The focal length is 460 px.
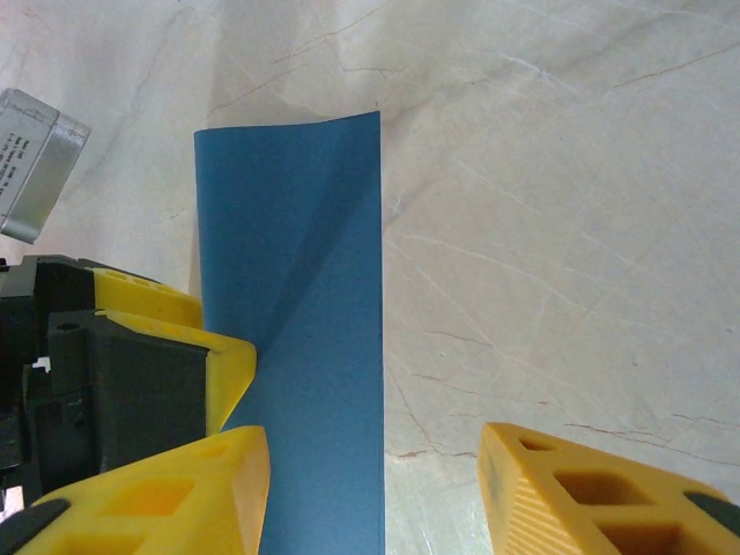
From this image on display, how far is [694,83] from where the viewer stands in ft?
0.373

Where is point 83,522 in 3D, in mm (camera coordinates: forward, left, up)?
(60, 37, -32)

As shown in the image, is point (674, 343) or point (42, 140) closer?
point (674, 343)

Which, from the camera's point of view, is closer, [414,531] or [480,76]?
[480,76]

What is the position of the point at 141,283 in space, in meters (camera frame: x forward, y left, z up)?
(0.218, 0.108, -0.002)

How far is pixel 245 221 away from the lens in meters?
0.205

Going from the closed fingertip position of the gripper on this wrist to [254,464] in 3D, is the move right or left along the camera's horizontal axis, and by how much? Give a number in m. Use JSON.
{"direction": "left", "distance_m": 0.022}

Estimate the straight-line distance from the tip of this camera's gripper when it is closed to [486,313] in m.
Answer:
0.073

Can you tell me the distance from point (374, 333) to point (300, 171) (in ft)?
0.244

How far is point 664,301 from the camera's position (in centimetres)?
12.1

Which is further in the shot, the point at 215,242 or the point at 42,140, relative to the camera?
the point at 215,242

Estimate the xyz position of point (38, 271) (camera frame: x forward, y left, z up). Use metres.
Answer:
(0.185, 0.134, 0.003)

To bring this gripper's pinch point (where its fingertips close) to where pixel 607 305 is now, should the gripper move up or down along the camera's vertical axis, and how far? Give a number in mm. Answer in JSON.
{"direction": "up", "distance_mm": 27}

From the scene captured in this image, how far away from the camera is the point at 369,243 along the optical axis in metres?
0.174

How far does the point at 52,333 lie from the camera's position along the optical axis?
139mm

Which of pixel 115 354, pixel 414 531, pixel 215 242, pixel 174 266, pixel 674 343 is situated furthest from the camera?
pixel 174 266

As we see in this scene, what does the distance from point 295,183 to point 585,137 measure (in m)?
0.112

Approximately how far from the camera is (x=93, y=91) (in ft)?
0.953

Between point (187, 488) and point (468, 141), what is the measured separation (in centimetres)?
12.6

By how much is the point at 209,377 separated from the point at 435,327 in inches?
3.22

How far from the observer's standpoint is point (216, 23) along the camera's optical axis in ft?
0.709

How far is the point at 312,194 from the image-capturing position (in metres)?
0.187

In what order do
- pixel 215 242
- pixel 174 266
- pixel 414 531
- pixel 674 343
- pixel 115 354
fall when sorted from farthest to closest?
pixel 174 266
pixel 215 242
pixel 414 531
pixel 115 354
pixel 674 343

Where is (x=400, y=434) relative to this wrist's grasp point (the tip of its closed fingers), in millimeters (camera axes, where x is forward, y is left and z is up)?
(80, -12, -24)

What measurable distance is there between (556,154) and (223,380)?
13.6 centimetres

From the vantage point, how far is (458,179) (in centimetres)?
15.2
